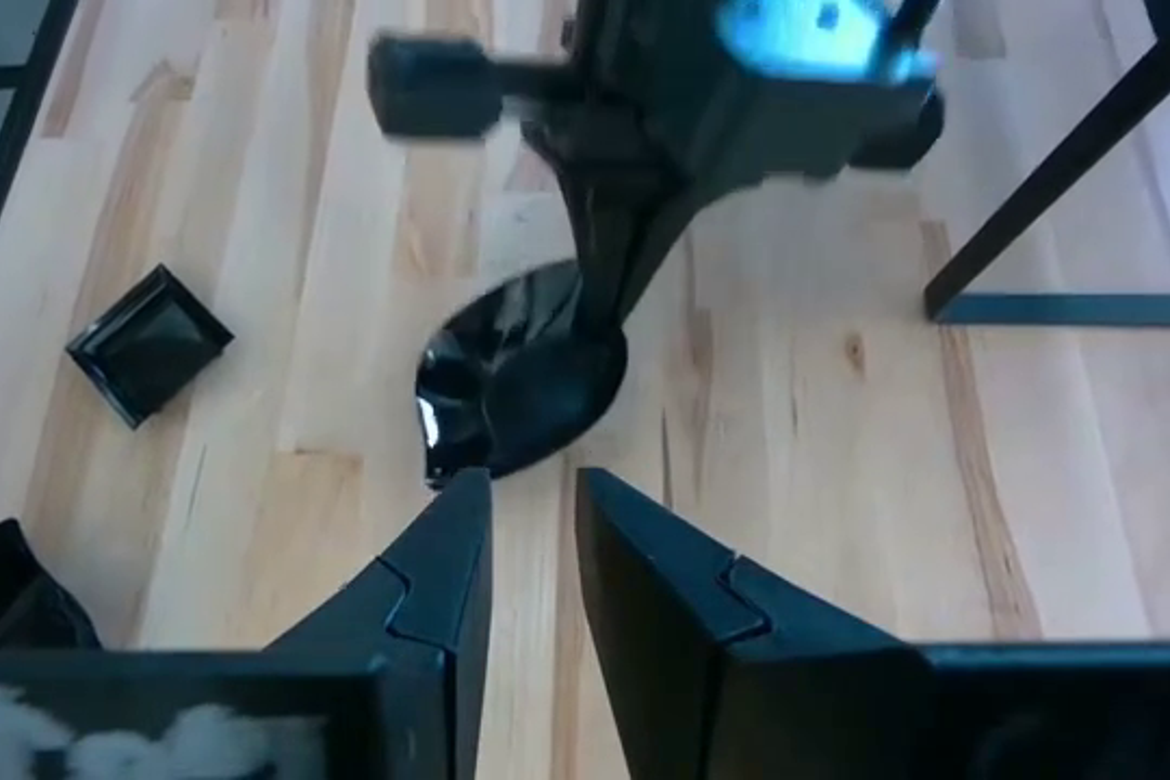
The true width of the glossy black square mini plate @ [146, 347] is 6.1 centimeters.
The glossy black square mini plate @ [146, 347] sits 34.0 centimeters from the camera.
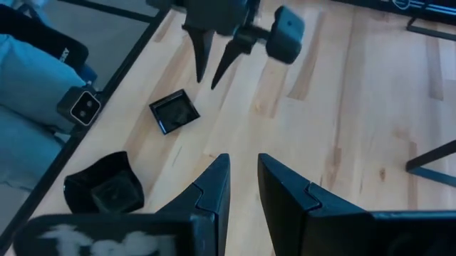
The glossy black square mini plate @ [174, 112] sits 37.0 centimeters from the camera.
